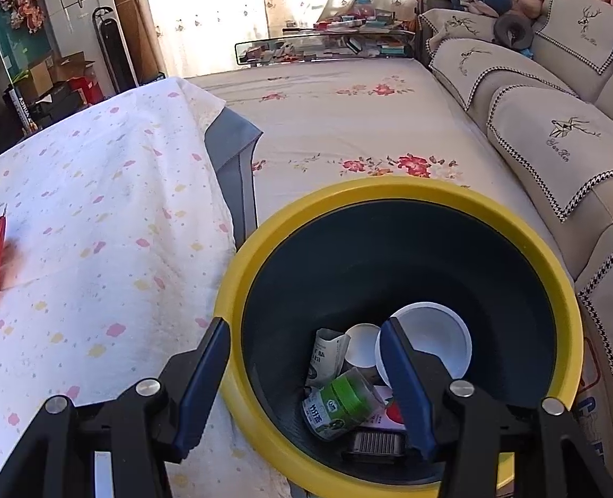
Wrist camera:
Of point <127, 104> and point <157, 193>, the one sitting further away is point <127, 104>.
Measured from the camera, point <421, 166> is one hundred four centimetres away.
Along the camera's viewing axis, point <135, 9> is one hundred eighty centimetres out.
